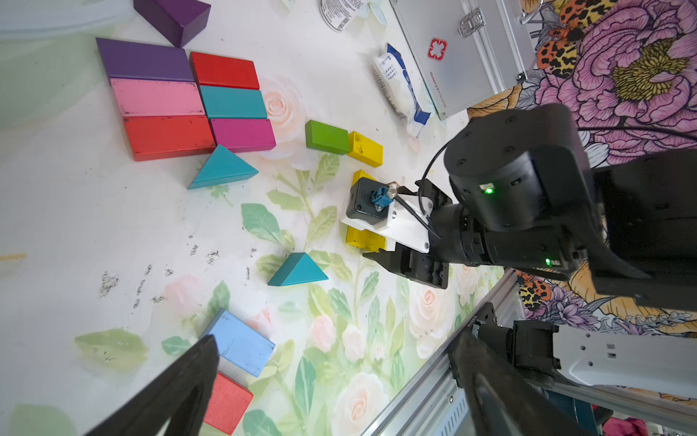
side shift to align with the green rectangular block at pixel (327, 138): Left by 17 mm.
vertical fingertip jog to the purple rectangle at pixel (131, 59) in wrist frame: Up by 101 mm.
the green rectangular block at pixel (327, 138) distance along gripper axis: 258 mm.
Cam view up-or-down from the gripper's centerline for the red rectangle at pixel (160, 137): Up.
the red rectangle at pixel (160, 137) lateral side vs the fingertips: Left.
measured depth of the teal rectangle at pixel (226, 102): 239 mm.
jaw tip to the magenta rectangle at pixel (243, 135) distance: 216 mm.
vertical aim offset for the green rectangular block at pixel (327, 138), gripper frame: Up by 24 mm.
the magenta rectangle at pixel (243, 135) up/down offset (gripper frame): Up by 41 mm.
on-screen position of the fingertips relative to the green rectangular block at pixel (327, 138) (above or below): Below.
